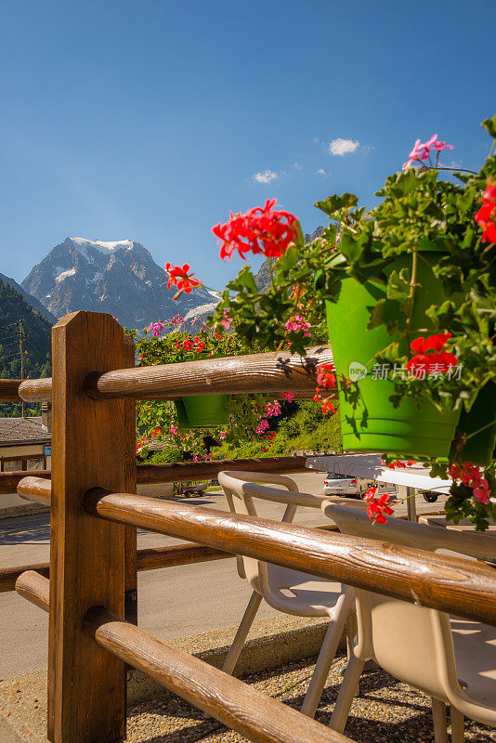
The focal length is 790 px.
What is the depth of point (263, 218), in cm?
121.4
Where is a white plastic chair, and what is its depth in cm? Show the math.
Position in the image: (285, 580)
Opposite edges: (254, 472), (313, 715)
Apparent size = √((313 − 254)² + (715 − 472)²) = 250 px
Real size ≈ 66.5 cm
Depth = focal length × real size ÷ apparent size = 790 × 66.5 ÷ 250 = 210.1 cm
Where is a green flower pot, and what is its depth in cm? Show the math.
Position in the image: (372, 391)
Opposite edges: (374, 281), (393, 452)
Apparent size = √((393 − 374)² + (452 − 281)²) = 172 px
Real size ≈ 26.2 cm
Depth = focal length × real size ÷ apparent size = 790 × 26.2 ÷ 172 = 120.3 cm
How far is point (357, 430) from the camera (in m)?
1.22
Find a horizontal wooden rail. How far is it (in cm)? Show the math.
Position in the image: (192, 379)
Opposite edges: (0, 393), (332, 362)
Apparent size = √((332 − 0)² + (393 − 362)²) = 333 px
Real size ≈ 65.3 cm
Depth = focal length × real size ÷ apparent size = 790 × 65.3 ÷ 333 = 154.9 cm
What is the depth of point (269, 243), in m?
1.23
